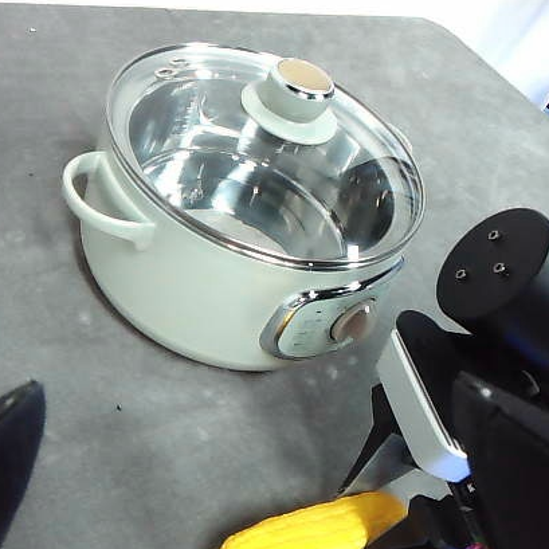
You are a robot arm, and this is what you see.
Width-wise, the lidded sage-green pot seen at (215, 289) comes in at 21 cm.
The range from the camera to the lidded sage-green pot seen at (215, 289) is 38 cm.
